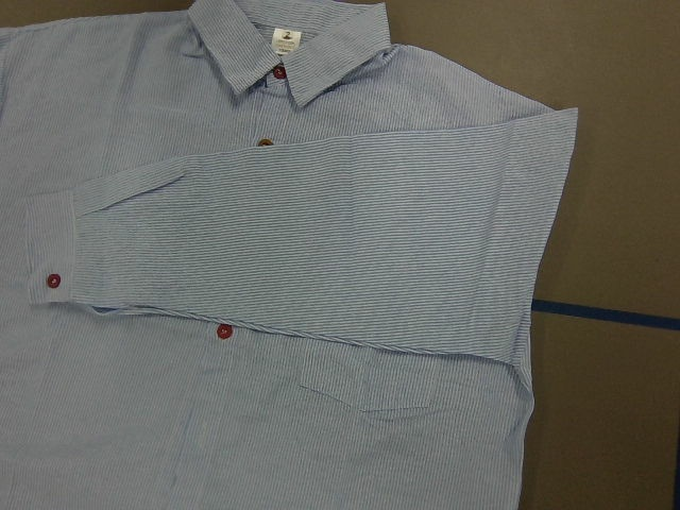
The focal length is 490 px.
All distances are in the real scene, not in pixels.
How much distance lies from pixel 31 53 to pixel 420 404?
0.482 m

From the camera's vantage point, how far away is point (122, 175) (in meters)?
0.445

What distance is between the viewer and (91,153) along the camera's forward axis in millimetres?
451

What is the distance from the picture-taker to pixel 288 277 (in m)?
0.427

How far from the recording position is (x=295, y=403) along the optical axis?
0.413m

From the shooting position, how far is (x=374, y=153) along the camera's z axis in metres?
0.438

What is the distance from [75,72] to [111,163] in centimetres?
9.7

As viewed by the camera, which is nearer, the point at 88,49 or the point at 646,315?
the point at 646,315

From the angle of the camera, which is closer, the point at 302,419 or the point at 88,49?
the point at 302,419

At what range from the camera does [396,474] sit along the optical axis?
400mm

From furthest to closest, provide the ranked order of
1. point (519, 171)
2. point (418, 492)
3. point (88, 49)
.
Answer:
point (88, 49) > point (519, 171) > point (418, 492)

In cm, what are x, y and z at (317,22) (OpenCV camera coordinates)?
(-2.3, -21.6, 45.9)

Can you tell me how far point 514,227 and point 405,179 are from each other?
102 millimetres

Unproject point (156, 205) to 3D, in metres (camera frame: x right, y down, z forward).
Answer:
(-0.165, -0.043, 0.440)

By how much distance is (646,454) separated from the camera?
1.310 feet

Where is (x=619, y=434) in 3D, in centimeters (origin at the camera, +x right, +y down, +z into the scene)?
(22.9, 14.8, 40.2)

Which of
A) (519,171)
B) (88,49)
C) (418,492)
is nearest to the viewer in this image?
(418,492)

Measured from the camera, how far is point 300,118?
44.8cm

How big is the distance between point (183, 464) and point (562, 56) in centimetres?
48.9

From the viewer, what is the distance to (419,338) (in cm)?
41.3

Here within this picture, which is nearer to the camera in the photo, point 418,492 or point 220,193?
point 418,492

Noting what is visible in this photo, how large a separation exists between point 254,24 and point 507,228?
29.9 centimetres

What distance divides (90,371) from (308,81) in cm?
32.0
